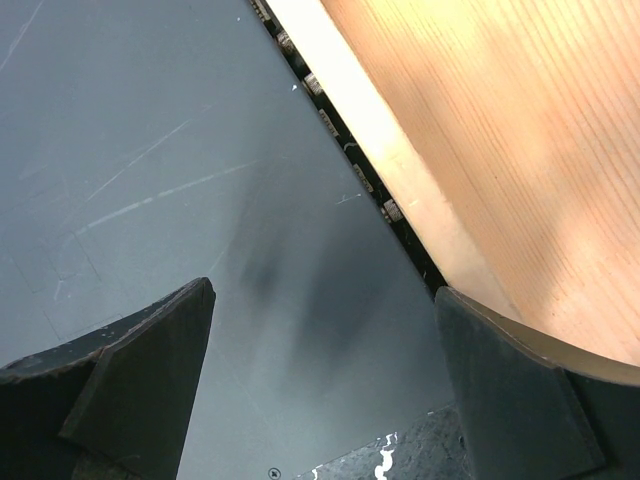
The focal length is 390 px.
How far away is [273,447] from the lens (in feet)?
0.555

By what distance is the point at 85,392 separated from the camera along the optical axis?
72 millimetres

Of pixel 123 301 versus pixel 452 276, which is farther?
pixel 123 301

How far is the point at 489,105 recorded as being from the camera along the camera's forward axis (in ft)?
0.550

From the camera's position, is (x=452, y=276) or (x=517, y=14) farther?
(x=517, y=14)

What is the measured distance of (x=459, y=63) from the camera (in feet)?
0.552

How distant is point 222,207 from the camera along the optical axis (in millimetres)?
164

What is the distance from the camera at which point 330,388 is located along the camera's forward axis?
161 millimetres

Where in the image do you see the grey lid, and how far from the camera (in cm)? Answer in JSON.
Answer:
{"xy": [200, 150], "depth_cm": 16.3}

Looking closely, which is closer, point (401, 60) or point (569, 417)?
point (569, 417)

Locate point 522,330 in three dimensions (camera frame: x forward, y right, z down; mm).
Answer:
(96, 49, 21)

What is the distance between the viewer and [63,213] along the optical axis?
0.593 feet

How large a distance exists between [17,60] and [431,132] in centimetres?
19.1

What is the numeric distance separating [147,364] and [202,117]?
0.346 ft

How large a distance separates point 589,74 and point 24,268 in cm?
26.9

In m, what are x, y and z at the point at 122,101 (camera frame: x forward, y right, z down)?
(0.169, -0.088, -0.062)

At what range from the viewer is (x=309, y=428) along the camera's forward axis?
165mm

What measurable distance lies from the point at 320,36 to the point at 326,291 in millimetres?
96
